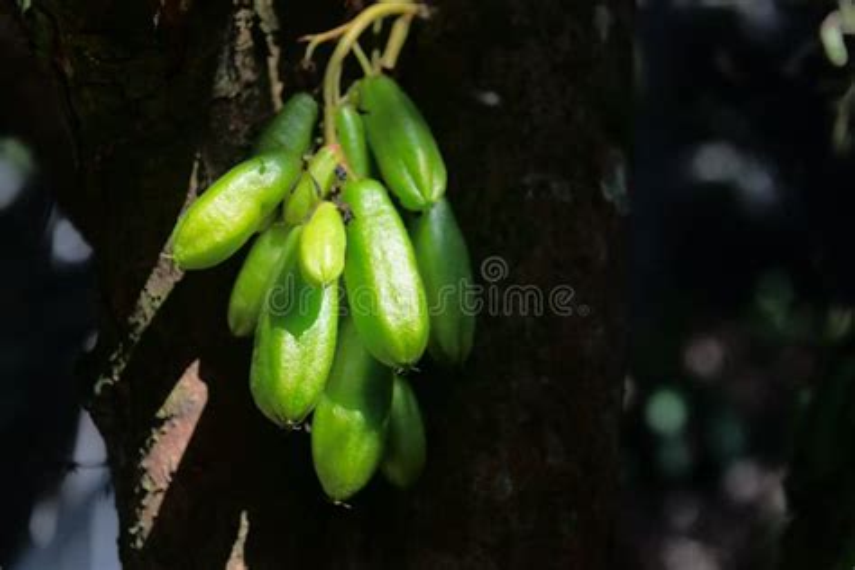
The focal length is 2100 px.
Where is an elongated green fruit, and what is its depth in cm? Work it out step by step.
Location: (293, 347)
Edges: (280, 424), (294, 264)
Span in pixels = √((294 - 280)² + (424 - 264)²) = 161 px
Actual span ≈ 5.6 cm
Distance from the camera = focal length · actual span / span in pixels = 2100 · 5.6 / 161 = 73.0 cm
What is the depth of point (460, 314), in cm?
76.7
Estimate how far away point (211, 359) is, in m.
0.778
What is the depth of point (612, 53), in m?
0.848
